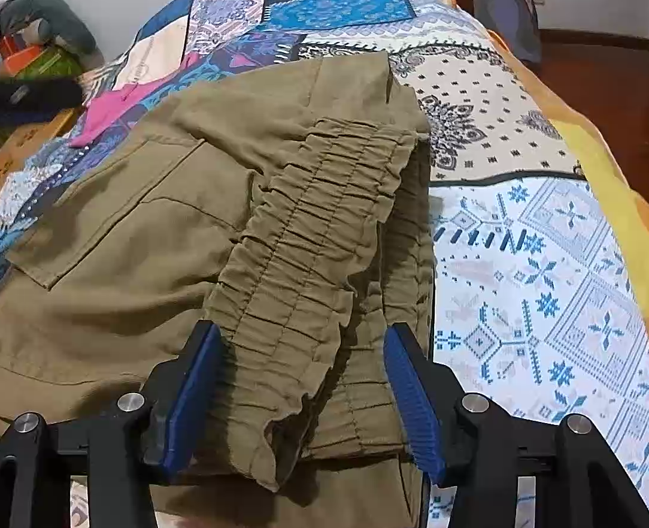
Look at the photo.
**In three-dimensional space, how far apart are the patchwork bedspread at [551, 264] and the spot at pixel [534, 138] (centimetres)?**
11 cm

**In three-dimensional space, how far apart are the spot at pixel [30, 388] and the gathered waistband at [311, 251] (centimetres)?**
13 cm

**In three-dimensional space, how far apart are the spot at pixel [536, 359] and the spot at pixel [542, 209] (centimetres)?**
9 cm

